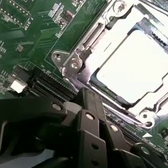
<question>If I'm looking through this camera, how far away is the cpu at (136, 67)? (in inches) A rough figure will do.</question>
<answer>The cpu at (136, 67) lies at roughly 6 in from the camera.</answer>
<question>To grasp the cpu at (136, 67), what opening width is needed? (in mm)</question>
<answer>The real width of the cpu at (136, 67) is roughly 44 mm.</answer>
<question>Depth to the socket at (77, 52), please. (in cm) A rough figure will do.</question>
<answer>Relative to the camera, the socket at (77, 52) sits at a depth of 16 cm.</answer>
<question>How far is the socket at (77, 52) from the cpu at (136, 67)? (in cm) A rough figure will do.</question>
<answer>The cpu at (136, 67) lies at a distance from the socket at (77, 52) of about 4 cm.</answer>
